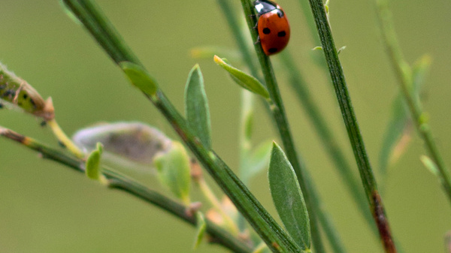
What's the biggest dimension of the green foliage near column 289, row 197?
1.2 cm
I want to know how far the green plant stem near column 151, row 198 is from the camera.
12.9 cm
How far is the green foliage near column 289, row 197 to the green plant stem near column 151, row 198?
2.0 cm
